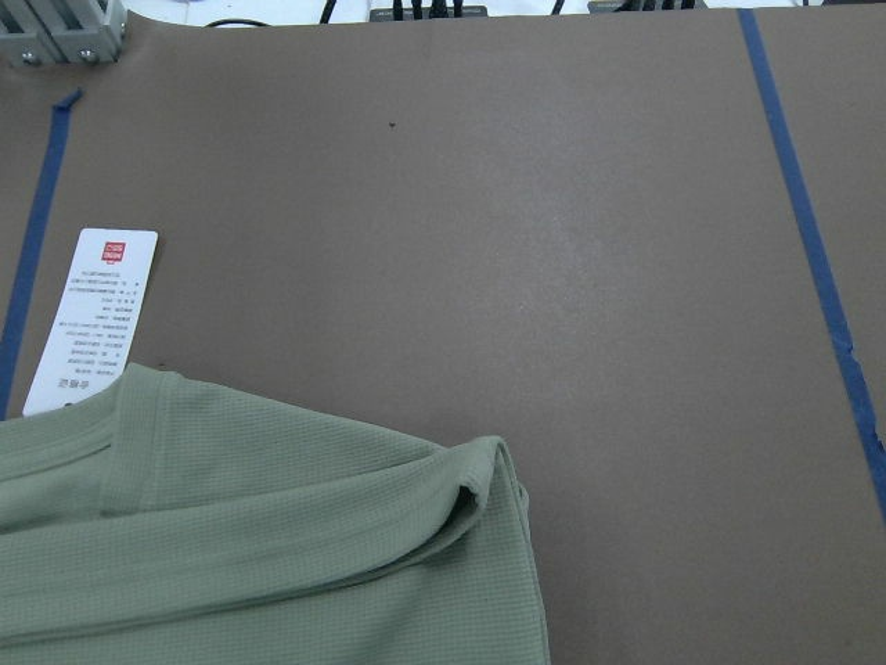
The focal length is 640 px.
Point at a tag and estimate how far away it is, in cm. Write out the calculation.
Pixel: (89, 319)
Opposite edges: (68, 405), (124, 230)
Apparent size = √((124 − 68)² + (405 − 230)²) = 184 px
Real size ≈ 9.2 cm
Depth = focal length × real size / apparent size = 640 × 9.2 / 184 = 32.0 cm
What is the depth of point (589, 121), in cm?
35.9
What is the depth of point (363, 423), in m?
0.288
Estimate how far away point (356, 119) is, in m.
0.359
